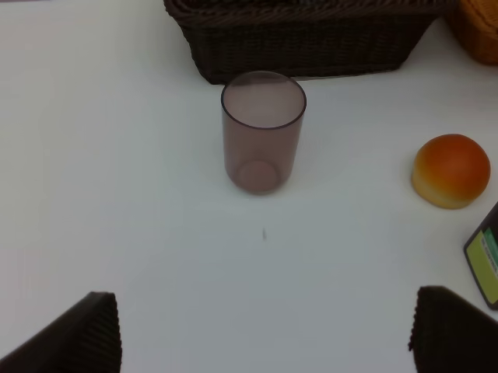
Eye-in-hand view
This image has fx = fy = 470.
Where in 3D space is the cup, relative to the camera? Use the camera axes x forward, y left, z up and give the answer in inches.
(15.7, -0.3, 2.9)

